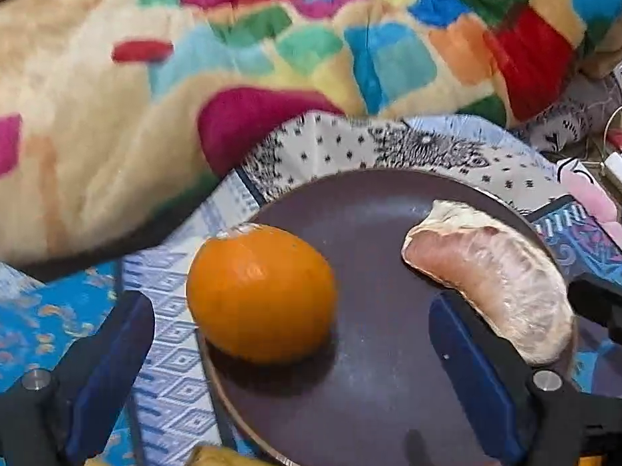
Looking through the camera, how would the brown plate at [367, 414] have to move, left/right, up/down and forward/back, to end up at the large stickered orange at [259, 288]? Use centimeters.
=> Left by 4.7 cm, up by 6.5 cm and back by 0.9 cm.
Is the large stickered orange at [259, 288] over 8 cm wide?
=> Nope.
